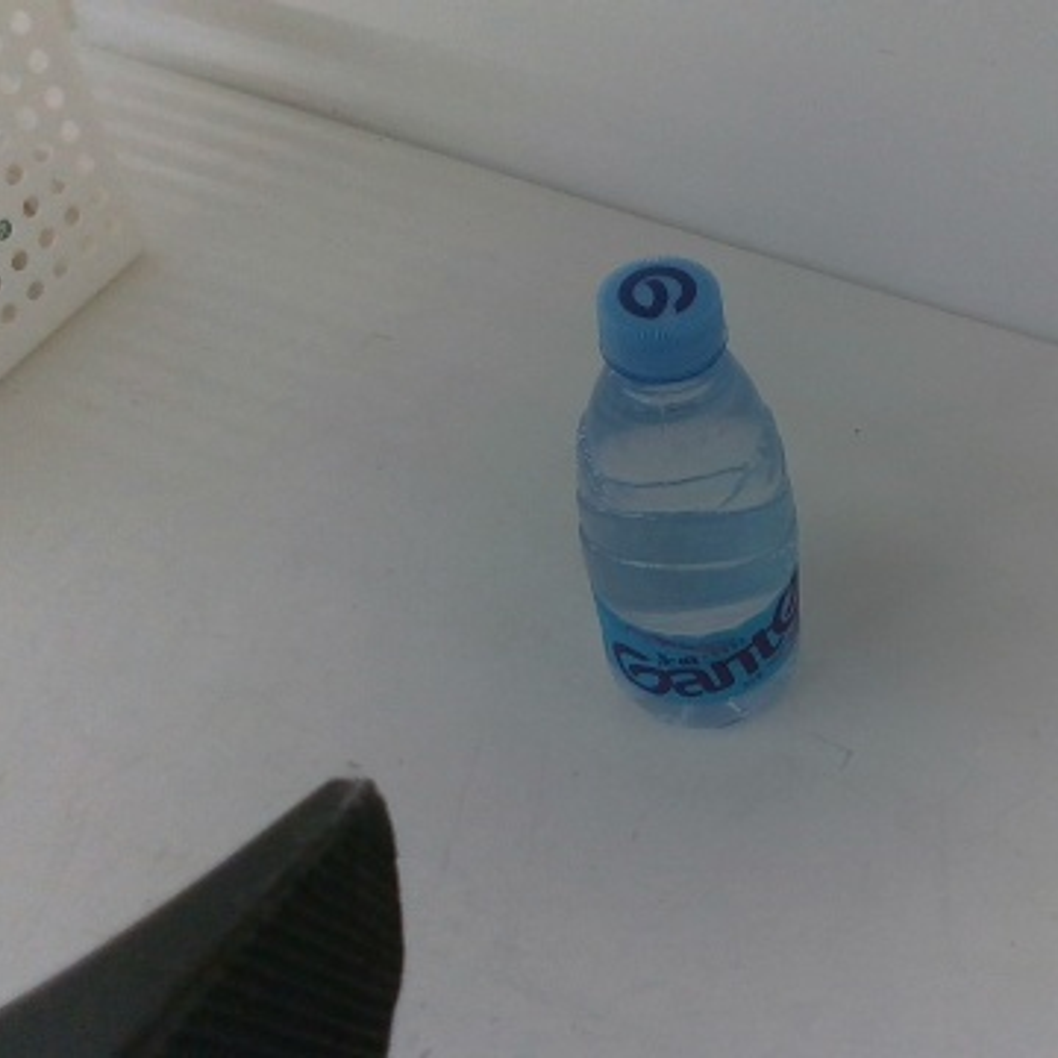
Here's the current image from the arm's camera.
Q1. Estimate the distance from the camera to the bottle. A rough figure will do.
A1. 359 mm

Q2. To grasp the bottle, what opening width is needed? A rough figure will do.
A2. 61 mm

